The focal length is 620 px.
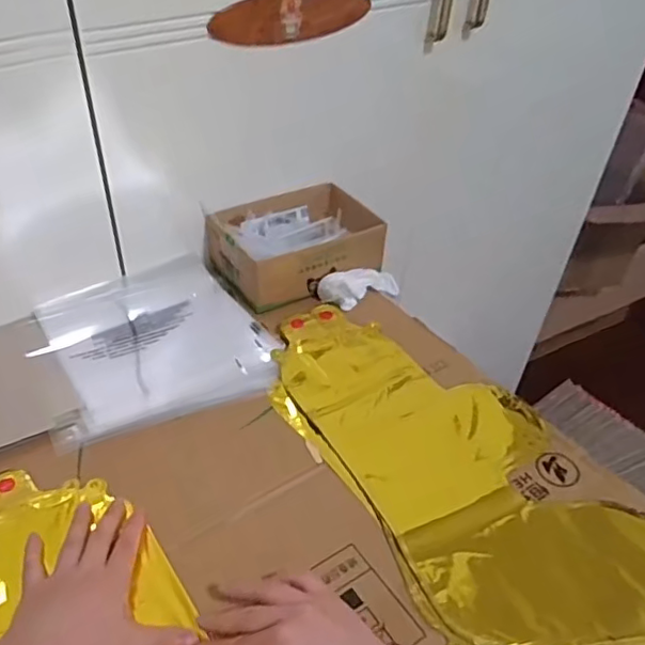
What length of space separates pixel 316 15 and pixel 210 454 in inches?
19.12

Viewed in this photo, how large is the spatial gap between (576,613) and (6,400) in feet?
1.863

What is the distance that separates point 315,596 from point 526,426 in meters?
0.290

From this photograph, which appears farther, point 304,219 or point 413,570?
point 304,219

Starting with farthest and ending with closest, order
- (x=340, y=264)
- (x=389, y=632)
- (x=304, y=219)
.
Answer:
(x=304, y=219), (x=340, y=264), (x=389, y=632)

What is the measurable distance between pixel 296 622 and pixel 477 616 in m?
0.155

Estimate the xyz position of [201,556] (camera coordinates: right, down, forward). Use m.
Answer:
(-0.098, 0.190, 0.484)

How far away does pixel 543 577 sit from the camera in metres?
0.489

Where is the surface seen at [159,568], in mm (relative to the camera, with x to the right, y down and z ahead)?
(-128, 194, 467)

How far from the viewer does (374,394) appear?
0.625 meters

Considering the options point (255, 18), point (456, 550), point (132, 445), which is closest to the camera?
point (456, 550)

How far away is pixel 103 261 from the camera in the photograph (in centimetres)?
71.3

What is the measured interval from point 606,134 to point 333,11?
0.762 m

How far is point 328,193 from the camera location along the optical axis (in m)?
0.827

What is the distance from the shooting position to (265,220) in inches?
31.66

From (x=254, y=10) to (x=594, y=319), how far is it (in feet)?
5.703

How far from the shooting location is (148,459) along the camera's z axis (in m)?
0.553

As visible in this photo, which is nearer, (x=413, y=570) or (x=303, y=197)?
(x=413, y=570)

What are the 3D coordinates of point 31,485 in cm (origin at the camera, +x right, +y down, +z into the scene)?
(-25.7, 14.4, 52.2)

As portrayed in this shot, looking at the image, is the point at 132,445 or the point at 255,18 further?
the point at 255,18

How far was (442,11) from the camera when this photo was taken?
2.556 feet

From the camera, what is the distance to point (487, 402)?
617 mm

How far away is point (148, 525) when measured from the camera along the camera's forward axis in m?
0.498
